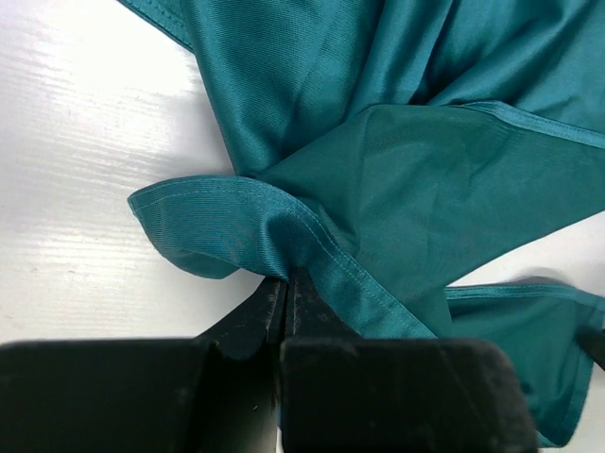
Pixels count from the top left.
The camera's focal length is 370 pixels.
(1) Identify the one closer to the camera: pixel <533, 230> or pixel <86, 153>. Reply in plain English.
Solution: Pixel <86, 153>, it seems.
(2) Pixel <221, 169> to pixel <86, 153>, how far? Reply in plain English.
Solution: Straight line: 6.1 cm.
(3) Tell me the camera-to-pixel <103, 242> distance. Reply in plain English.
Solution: It's about 18.1 cm away.
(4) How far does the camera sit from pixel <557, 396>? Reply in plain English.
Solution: Looks like 26.8 cm.
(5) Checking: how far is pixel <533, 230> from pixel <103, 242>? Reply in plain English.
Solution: The distance is about 24.6 cm.
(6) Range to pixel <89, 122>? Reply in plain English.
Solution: I'd say 16.4 cm.
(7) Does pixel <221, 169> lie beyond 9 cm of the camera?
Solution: Yep.
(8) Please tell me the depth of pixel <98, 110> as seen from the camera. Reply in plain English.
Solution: About 16.4 cm.
